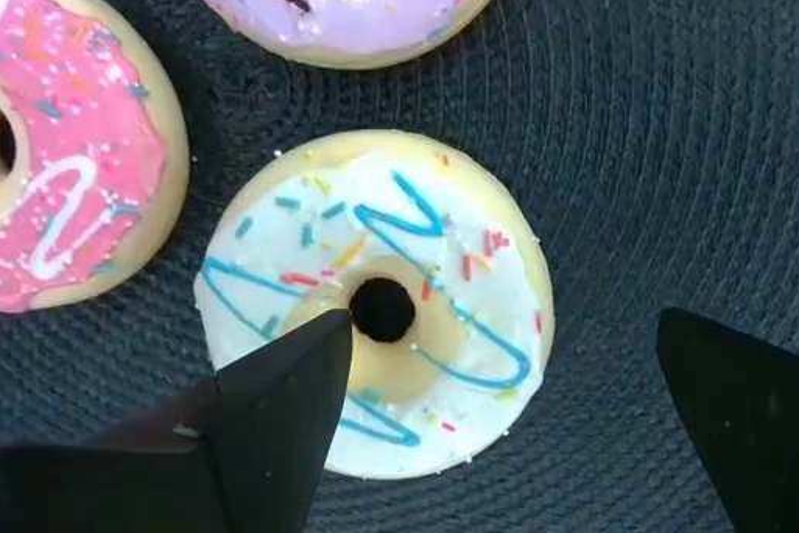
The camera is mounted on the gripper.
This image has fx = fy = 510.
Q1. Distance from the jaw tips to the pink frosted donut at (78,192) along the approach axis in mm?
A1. 7

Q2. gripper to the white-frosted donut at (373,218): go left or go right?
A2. left

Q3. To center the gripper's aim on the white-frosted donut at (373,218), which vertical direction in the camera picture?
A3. up

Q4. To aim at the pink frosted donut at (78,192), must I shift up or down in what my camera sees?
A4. up

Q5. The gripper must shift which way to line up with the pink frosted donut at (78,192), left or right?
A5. left

